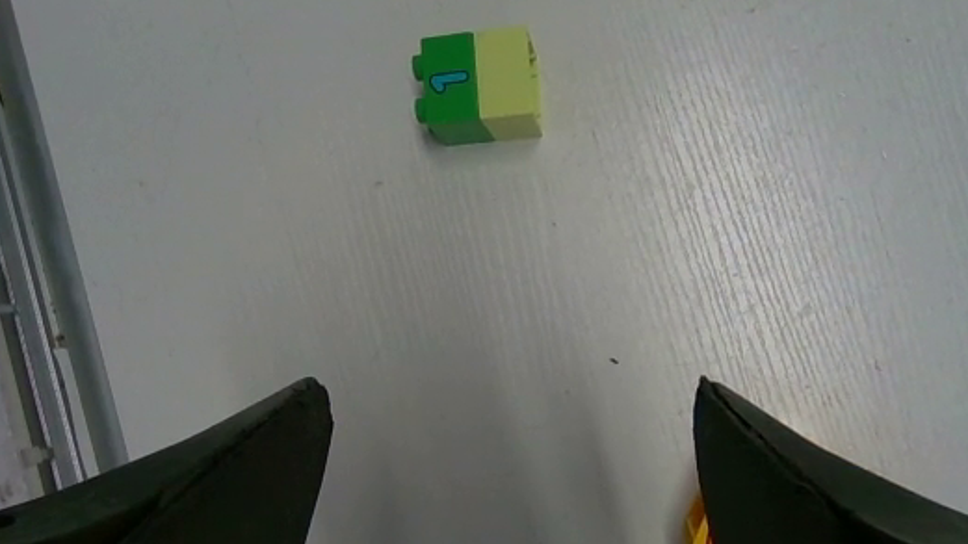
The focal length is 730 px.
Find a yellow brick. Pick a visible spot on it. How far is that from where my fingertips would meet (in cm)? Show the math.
Where the fingertips would meet: at (510, 398), depth: about 14.9 cm
Yellow brick: at (506, 56), depth: about 25.4 cm
Forward = object depth - fingertip depth = 25.4 - 14.9 = 10.5 cm
Right of the fingertips: about -0.6 cm
Down from the fingertips: about -10.8 cm
Total distance = sqrt(forward^2 + right^2 + down^2) = sqrt(10.5^2 + (-0.6)^2 + (-10.8)^2) = 15.1 cm
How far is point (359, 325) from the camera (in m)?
0.290
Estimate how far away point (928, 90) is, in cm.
26.9
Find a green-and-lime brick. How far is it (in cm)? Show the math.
Location: (480, 82)
Edges: (423, 92), (538, 80)
Size in the image = sqrt((538 - 423)^2 + (92 - 80)^2) = 116 px
True size: about 4.1 cm
Distance from the camera = focal length * true size / size in the image = 730 * 4.1 / 116 = 25.8 cm
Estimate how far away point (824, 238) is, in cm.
27.2
